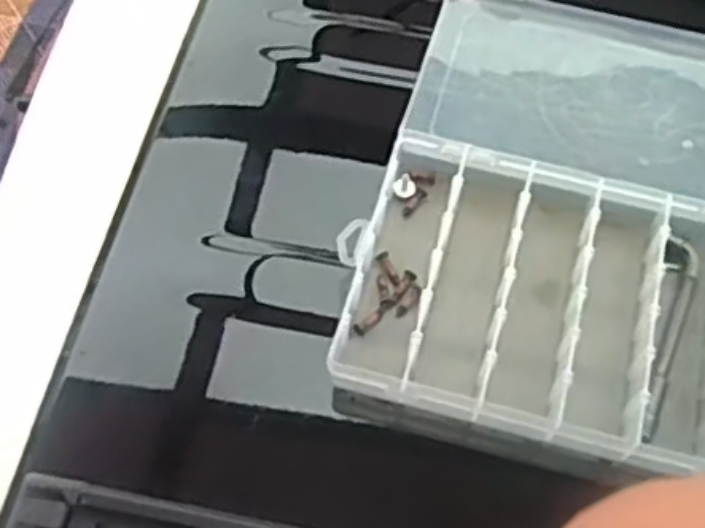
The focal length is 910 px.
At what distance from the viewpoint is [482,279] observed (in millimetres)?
596

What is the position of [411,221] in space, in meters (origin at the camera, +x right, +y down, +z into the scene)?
(0.040, -0.028, 0.610)

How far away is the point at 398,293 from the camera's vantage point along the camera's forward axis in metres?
0.584

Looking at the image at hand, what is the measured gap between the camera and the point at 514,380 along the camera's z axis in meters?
0.568

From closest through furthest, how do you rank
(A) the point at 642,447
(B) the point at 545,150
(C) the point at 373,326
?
(A) the point at 642,447 < (C) the point at 373,326 < (B) the point at 545,150

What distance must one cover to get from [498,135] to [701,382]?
0.215m

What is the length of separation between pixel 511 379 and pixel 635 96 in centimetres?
24.5

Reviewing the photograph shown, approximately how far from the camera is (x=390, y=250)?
1.972ft

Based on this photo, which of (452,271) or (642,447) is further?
(452,271)

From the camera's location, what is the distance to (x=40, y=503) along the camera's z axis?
526mm

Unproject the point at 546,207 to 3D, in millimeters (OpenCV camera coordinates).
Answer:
(135, -39, 625)

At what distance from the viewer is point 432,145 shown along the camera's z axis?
24.03 inches

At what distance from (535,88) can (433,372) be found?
23.3 centimetres

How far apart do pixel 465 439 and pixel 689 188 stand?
9.22 inches

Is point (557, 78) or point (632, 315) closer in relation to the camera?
point (632, 315)

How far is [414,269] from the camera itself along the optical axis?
0.594m

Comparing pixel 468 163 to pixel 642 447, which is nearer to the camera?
pixel 642 447

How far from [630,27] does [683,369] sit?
277 mm

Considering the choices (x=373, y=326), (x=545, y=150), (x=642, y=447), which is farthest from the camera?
(x=545, y=150)

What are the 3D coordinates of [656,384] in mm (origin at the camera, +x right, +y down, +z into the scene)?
(186, 73, 548)

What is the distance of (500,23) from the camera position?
2.285 feet

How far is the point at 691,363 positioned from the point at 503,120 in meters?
0.212

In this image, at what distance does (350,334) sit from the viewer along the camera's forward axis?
22.20 inches
